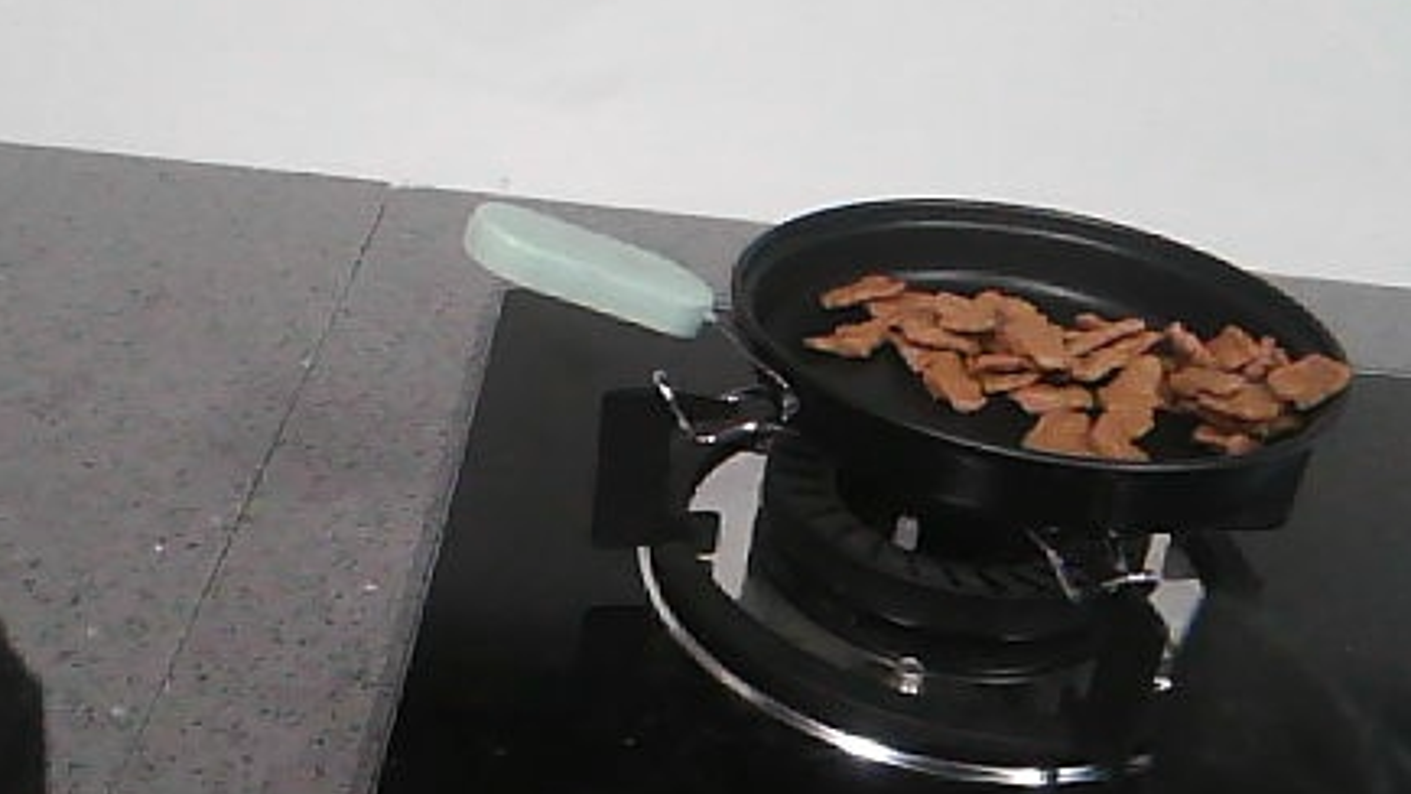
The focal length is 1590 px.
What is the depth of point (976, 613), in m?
0.41
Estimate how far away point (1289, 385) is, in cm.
42.2
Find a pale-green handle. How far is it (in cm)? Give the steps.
Pixel: (560, 258)
Endpoints: (470, 228), (709, 311)
Apparent span = √((709 - 470)² + (311 - 228)²) = 253 px
Actual span ≈ 6.2 cm
Distance = focal length × actual span / apparent span = 1590 × 6.2 / 253 = 39.0 cm
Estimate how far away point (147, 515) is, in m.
0.47
